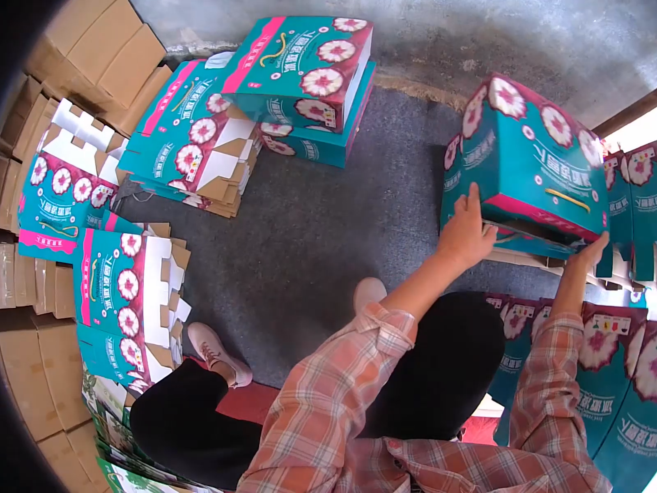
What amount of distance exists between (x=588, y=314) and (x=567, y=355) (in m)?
0.093

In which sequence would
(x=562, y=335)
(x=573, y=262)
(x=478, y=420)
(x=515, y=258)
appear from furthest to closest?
1. (x=478, y=420)
2. (x=515, y=258)
3. (x=573, y=262)
4. (x=562, y=335)

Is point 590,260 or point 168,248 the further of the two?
point 168,248

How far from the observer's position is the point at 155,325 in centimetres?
62.5

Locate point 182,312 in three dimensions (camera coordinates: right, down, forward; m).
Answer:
(-0.474, 0.206, 0.697)

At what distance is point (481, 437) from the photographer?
595 mm

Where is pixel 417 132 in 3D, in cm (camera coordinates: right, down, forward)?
(29.1, -39.2, 75.9)

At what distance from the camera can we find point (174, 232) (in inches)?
30.54

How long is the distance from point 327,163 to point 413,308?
0.571 metres

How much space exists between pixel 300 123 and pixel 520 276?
2.798 ft

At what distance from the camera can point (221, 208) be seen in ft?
2.422

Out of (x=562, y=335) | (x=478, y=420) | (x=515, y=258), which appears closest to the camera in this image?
(x=562, y=335)

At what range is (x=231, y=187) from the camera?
70.2cm

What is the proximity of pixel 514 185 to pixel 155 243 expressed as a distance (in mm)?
897

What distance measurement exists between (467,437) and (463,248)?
2.655 feet

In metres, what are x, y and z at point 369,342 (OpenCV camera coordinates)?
(0.040, 0.099, 0.245)

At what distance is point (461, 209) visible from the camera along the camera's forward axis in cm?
34.6

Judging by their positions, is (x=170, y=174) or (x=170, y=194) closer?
(x=170, y=174)

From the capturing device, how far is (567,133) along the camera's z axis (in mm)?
289

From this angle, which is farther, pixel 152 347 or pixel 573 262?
pixel 152 347

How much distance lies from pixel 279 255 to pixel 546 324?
2.230 feet

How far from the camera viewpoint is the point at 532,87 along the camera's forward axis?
0.515 metres

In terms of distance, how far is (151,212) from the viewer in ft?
2.593
